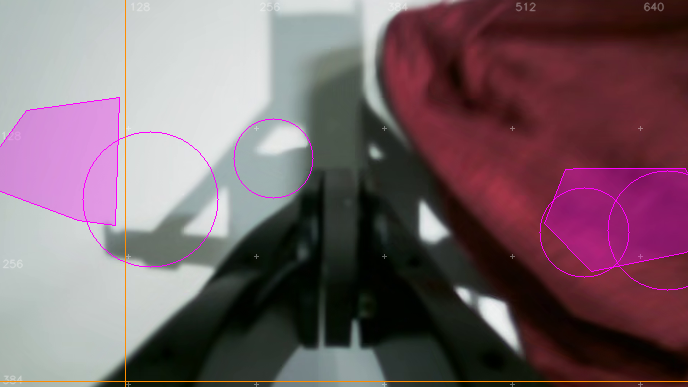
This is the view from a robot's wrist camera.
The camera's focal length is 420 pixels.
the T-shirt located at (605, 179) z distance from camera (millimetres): 149
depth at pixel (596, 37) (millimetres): 149
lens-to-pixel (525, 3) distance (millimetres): 149
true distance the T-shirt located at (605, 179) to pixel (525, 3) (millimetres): 67
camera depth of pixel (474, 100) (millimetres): 152
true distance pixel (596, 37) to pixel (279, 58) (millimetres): 112
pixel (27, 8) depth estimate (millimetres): 174
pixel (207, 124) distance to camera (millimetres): 161
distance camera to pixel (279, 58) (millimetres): 158
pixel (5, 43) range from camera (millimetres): 175
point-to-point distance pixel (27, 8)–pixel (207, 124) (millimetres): 93
